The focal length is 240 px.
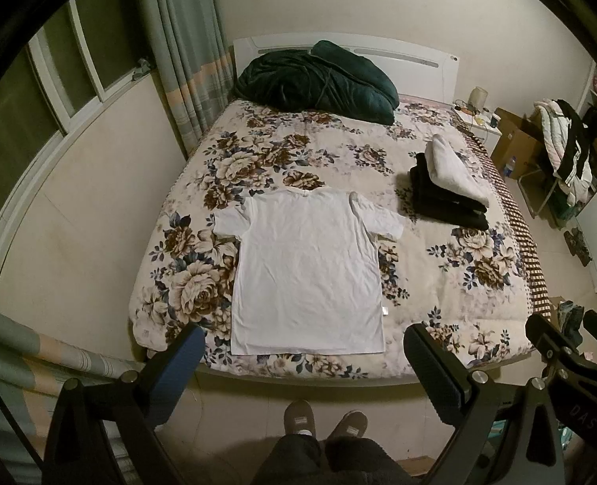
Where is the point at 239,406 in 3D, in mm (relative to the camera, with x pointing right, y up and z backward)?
(-285, -769, -930)

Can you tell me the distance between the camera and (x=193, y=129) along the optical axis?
129.3 centimetres

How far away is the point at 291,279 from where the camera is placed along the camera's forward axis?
2.465ft

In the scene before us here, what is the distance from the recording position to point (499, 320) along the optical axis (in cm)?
64.0

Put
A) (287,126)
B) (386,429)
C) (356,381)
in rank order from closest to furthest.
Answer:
(356,381), (386,429), (287,126)

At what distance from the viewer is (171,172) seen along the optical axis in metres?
1.281

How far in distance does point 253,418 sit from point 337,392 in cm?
42.0

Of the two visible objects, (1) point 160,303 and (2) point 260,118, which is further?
(2) point 260,118

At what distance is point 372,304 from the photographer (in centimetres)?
70.5

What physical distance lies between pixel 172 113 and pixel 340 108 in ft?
3.229

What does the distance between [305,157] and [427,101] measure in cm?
136.4

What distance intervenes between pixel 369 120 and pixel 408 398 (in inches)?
58.70

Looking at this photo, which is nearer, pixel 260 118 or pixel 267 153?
pixel 267 153

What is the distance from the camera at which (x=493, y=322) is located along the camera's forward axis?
64.2cm

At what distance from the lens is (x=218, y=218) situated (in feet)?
2.937

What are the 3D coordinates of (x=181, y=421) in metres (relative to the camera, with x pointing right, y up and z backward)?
(-0.600, -0.891, -0.867)

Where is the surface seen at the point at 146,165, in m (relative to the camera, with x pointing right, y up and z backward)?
(-0.793, 0.414, -1.039)

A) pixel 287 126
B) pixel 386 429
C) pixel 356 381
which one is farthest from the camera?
pixel 287 126

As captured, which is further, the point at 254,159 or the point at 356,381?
the point at 254,159

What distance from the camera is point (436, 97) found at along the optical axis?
1.539m

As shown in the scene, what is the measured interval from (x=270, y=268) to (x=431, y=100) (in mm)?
1921

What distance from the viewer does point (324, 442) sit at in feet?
2.677

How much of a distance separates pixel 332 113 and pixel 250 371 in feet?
4.404
